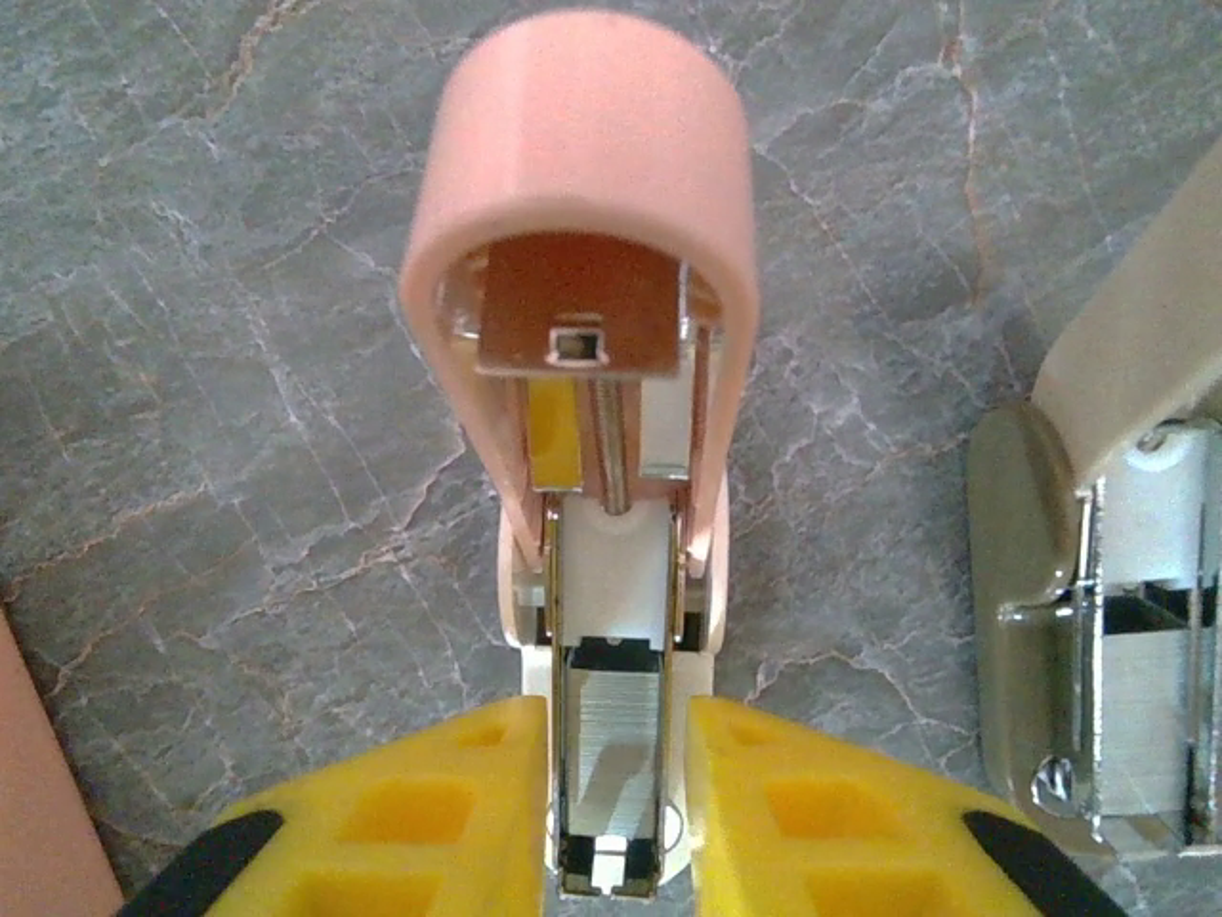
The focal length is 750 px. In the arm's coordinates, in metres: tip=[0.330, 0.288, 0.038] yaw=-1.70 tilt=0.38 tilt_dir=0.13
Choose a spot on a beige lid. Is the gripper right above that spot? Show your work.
Beige lid: at (1142, 341)
Spot straight below the gripper: (623, 726)
Offset right in the image ≈ 0.050 m
Offset up in the image ≈ 0.048 m
Image right, in the arm's axes = (cos(yaw), sin(yaw)) = (cos(-1.70), sin(-1.70)) = (-0.129, -0.992)
Image up, in the arm's axes = (-sin(yaw), cos(yaw)) = (0.992, -0.129)
Move = offset right · image right + offset up · image up = 0.050 · (-0.129, -0.992) + 0.048 · (0.992, -0.129) = (0.041, -0.056) m
New position = tip + move = (0.330, 0.288) + (0.041, -0.056) = (0.371, 0.232) m
Length of the move = √(0.041² + (-0.056)²) = 0.069 m
Lined up (within 0.02 m)? 0.069 ≥ 0.02, so no
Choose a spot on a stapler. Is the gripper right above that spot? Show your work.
Stapler: at (571, 115)
Spot straight below the gripper: (623, 726)
Offset right in the image ≈ 0.001 m
Offset up in the image ≈ 0.059 m
Image right, in the arm's axes = (cos(yaw), sin(yaw)) = (cos(-1.70), sin(-1.70)) = (-0.129, -0.992)
Image up, in the arm's axes = (-sin(yaw), cos(yaw)) = (0.992, -0.129)
Move = offset right · image right + offset up · image up = 0.001 · (-0.129, -0.992) + 0.059 · (0.992, -0.129) = (0.058, -0.009) m
New position = tip + move = (0.330, 0.288) + (0.058, -0.009) = (0.388, 0.279) m
Length of the move = √(0.058² + (-0.009)²) = 0.059 m
Lined up (within 0.02 m)? 0.059 ≥ 0.02, so no
